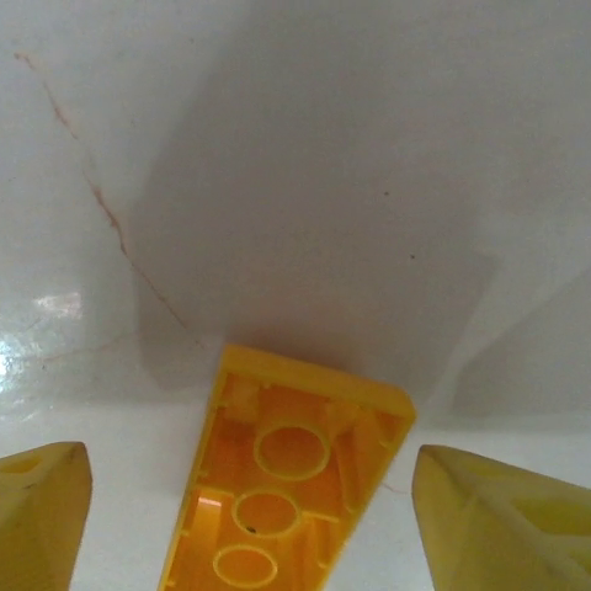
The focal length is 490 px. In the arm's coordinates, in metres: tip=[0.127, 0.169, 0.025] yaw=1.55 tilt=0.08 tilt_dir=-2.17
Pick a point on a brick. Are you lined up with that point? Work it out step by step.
Brick: pixel (287, 493)
Going straight down, the gripper lands at: (254, 468)
Error right in the image: about 0.006 m
Error up in the image: about 0.001 m
Image right, in the arm's axes = (cos(yaw), sin(yaw)) = (cos(1.55), sin(1.55)) = (0.021, 1.000)
Image up, in the arm's axes = (-sin(yaw), cos(yaw)) = (-1.000, 0.021)
Move = error right * image right + error up * image up = 0.006 * (0.021, 1.000) + 0.001 * (-1.000, 0.021) = (-0.001, 0.006) m
New position = tip + move = (0.127, 0.169) + (-0.001, 0.006) = (0.126, 0.175) m
Length of the move = sqrt((-0.001)^2 + 0.006^2) = 0.006 m
Lined up (within 0.02 m)? 0.006 < 0.02, so yes
